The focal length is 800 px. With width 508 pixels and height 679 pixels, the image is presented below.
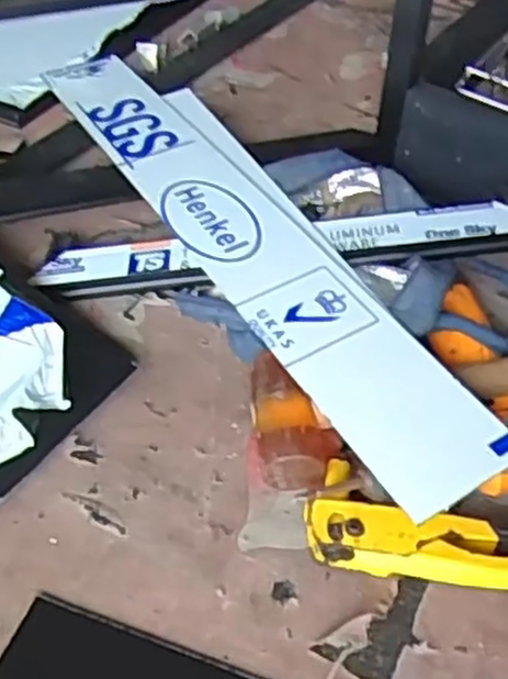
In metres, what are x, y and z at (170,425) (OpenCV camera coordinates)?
(-0.062, 0.064, 0.610)

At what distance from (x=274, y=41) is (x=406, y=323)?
1.808 feet

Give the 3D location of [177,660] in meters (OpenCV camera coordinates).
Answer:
(-0.045, 0.189, 0.494)

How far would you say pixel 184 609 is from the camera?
20.35 inches

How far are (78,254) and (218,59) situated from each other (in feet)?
1.351

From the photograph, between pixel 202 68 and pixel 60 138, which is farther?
pixel 202 68

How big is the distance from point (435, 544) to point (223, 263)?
0.885ft

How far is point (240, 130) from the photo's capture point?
0.897 m

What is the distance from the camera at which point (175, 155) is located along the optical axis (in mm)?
758

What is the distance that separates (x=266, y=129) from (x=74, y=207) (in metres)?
0.282

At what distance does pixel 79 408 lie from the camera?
1.975ft

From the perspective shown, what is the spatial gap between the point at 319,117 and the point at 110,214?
29.2 centimetres

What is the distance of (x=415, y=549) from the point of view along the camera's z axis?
0.519m

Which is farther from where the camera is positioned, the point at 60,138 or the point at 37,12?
the point at 37,12

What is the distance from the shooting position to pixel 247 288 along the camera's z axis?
0.622 m

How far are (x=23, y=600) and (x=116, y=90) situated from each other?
55.1 centimetres

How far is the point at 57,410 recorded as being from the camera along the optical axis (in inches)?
23.31

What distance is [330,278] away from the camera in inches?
24.39

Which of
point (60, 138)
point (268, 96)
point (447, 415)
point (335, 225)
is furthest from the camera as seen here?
point (268, 96)

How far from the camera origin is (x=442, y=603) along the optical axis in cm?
51.8

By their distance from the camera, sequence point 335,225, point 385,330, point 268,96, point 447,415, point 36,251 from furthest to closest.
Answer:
point 268,96
point 36,251
point 335,225
point 385,330
point 447,415

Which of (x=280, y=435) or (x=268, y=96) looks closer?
(x=280, y=435)

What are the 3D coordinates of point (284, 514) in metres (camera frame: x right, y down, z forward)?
(0.021, 0.120, 0.561)
